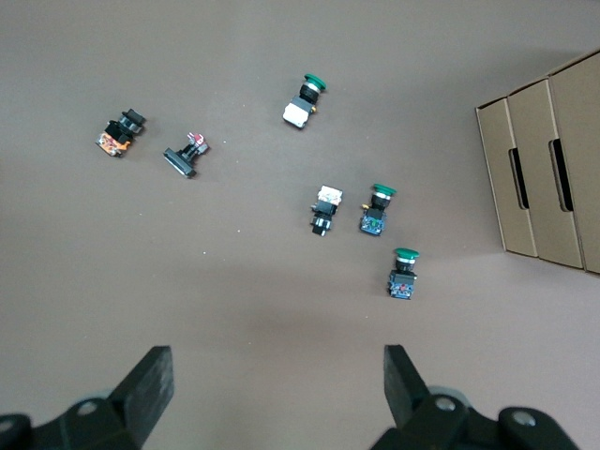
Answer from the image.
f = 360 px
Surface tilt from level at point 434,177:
0 deg
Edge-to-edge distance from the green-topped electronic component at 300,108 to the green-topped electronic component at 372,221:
0.14 m
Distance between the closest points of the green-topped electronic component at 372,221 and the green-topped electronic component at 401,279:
0.04 m
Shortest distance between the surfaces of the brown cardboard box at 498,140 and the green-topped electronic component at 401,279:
0.14 m
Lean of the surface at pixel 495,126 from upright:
0 deg
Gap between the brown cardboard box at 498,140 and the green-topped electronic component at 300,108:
0.24 m
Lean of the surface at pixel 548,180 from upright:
1 deg
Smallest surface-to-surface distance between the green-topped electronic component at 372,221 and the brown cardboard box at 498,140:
0.16 m
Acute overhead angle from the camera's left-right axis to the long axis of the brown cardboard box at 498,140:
76 deg
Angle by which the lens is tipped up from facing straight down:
5 deg
